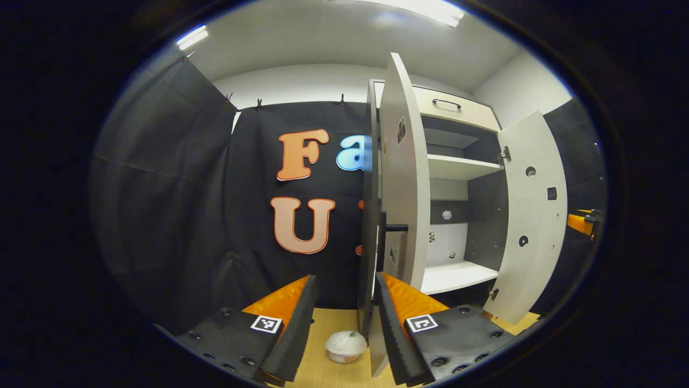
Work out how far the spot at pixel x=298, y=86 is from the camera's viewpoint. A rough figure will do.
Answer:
136 centimetres
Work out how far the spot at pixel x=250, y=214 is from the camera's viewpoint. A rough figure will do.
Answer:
83 centimetres
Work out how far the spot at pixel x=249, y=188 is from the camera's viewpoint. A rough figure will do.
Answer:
84 centimetres
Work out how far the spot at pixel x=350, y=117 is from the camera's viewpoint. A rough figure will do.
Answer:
94 centimetres
